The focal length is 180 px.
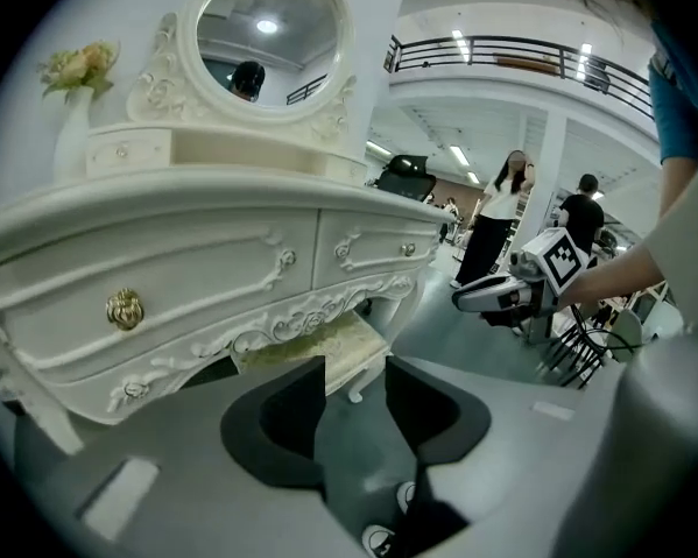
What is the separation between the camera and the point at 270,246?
0.174 meters

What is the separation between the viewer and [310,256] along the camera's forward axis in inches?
8.84

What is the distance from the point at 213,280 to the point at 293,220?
0.324ft

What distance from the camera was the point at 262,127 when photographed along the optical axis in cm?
35.5

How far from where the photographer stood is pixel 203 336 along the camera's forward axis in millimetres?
151

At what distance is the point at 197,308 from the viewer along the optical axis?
13.7 cm

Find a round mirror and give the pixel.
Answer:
(269, 32)

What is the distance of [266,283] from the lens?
0.191 m

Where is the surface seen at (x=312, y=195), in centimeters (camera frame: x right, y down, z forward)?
(-3.7, -8.4, 16.5)

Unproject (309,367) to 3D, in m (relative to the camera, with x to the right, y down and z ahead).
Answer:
(-0.020, 0.045, 0.083)

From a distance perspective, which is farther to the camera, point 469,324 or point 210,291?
point 469,324

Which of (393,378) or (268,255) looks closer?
(393,378)

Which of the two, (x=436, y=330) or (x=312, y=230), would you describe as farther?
(x=436, y=330)

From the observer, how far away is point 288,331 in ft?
0.806

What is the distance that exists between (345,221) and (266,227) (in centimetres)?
10.7

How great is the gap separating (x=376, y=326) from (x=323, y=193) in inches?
38.88

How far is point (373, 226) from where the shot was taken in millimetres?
267

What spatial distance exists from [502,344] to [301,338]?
162.6 cm
